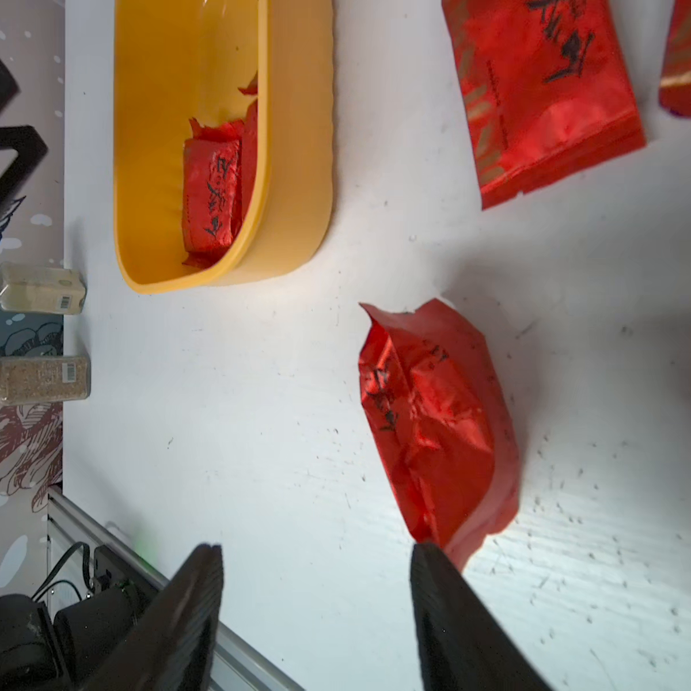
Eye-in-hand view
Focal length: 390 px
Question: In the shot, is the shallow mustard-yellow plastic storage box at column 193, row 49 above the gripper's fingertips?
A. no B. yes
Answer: B. yes

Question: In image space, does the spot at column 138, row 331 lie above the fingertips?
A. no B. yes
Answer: B. yes

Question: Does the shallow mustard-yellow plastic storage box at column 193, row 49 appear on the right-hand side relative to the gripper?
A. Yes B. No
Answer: B. No

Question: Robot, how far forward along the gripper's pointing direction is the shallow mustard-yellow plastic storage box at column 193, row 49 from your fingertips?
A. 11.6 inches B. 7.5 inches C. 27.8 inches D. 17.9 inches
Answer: A. 11.6 inches

